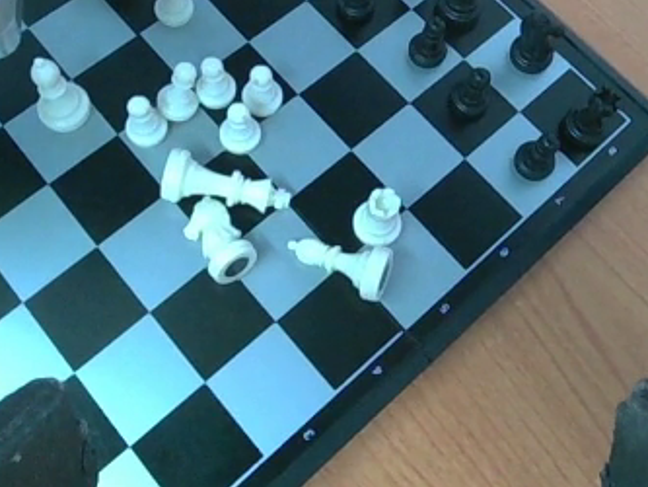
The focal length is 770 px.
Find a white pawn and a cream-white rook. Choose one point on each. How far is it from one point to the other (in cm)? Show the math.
White pawn: at (61, 108), depth ≈ 28.4 cm
Cream-white rook: at (187, 180), depth ≈ 27.3 cm
Difference across the image ≈ 5.6 cm
Depth difference = 28.4 - 27.3 = 1.1 cm
Straight-line distance = √(difference across the image² + depth difference²) = √(5.6² + 1.1²) = 5.7 cm
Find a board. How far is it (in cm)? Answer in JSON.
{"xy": [53, 267], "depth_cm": 27.2}
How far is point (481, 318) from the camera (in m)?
0.291
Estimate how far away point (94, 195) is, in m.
0.284
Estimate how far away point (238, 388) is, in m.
0.260
